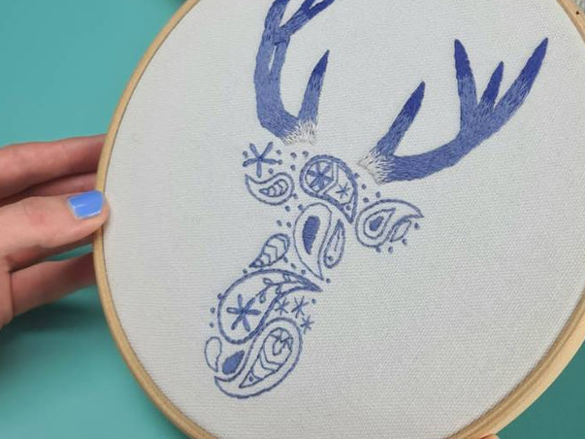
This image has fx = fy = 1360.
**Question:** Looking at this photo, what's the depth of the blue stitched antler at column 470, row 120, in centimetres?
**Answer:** 49.6 centimetres.

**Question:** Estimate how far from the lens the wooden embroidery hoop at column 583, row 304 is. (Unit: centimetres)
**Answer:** Its depth is about 46.4 centimetres.

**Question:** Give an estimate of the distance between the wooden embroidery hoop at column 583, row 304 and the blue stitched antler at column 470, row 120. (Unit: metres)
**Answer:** roughly 0.080 metres

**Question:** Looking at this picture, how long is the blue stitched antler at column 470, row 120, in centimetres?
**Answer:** I'd guess 8.0 centimetres.

